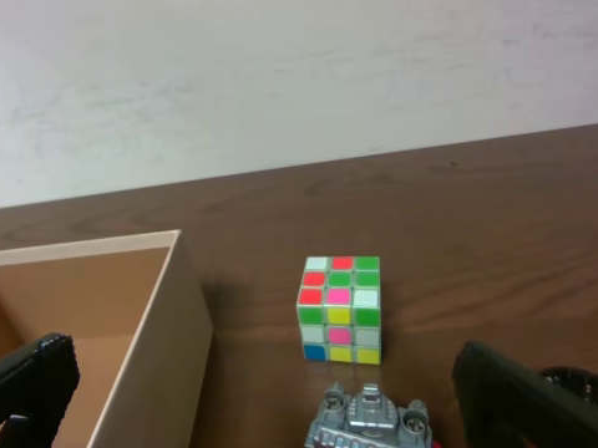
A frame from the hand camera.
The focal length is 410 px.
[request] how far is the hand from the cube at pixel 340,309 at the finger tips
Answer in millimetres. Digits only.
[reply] 179
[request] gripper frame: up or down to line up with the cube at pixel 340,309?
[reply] down
